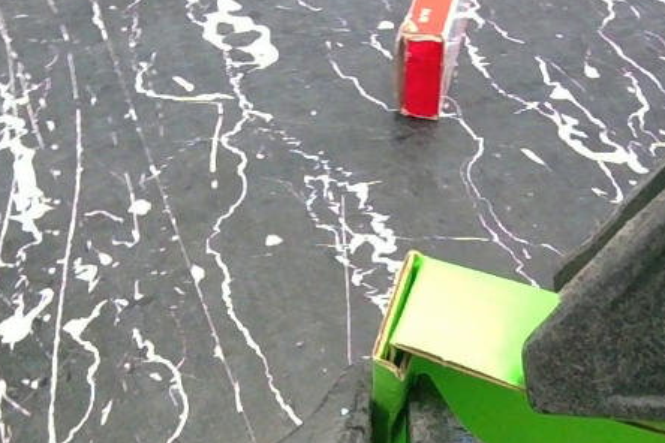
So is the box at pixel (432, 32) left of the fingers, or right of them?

Right

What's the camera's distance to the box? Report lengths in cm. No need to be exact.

22 cm

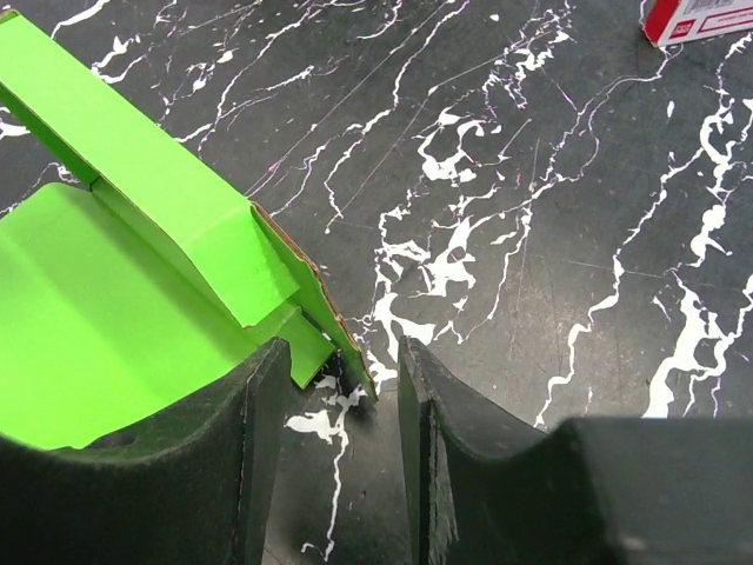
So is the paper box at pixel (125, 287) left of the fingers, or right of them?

Left

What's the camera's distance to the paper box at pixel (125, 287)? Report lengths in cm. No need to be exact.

22 cm

